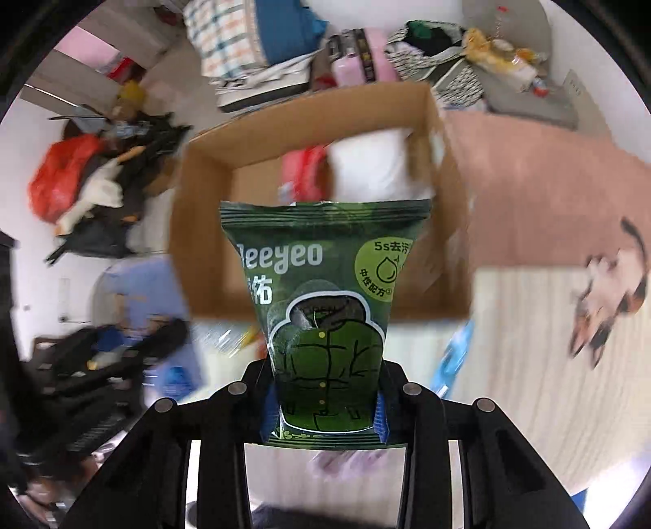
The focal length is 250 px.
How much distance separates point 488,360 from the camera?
26.6 cm

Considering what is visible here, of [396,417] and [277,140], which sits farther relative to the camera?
[277,140]

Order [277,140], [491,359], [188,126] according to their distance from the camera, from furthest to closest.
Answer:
[188,126] → [277,140] → [491,359]

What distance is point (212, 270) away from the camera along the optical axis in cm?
36.4

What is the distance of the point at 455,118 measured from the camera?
30.0 cm

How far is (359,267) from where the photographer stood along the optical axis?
79 millimetres

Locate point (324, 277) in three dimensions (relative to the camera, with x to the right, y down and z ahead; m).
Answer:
(-0.001, 0.001, 0.079)

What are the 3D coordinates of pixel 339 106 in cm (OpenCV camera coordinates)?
(1.6, -20.9, 26.0)

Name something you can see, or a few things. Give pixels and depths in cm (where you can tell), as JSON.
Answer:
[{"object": "light blue sachet", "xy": [452, 358], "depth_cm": 26.8}, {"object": "cat", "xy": [610, 293]}, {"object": "pale striped table", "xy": [549, 346]}, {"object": "pink mat", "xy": [529, 183], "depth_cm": 26.3}, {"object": "dark green wipes pack", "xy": [326, 301], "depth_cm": 8.0}]

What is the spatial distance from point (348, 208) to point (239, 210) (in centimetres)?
3.7

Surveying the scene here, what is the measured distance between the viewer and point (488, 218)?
0.28m

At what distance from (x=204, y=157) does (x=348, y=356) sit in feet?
1.23

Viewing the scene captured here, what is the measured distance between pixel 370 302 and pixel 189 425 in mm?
73

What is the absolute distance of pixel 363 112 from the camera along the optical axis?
26.9cm

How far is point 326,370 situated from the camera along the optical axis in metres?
0.08

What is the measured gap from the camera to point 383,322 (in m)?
0.08

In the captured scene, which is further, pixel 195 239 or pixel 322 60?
pixel 322 60

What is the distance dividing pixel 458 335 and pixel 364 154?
24.7 cm
